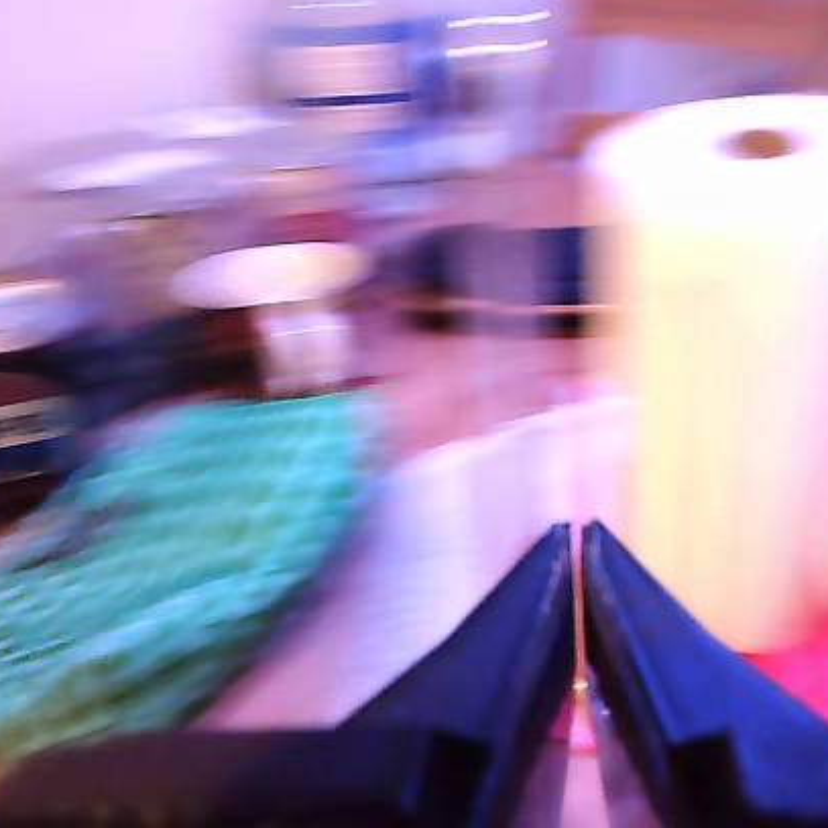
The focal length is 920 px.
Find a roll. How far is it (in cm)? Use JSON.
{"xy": [782, 267], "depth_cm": 28.8}
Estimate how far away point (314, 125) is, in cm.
65.2
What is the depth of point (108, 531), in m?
0.444
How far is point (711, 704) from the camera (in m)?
0.082
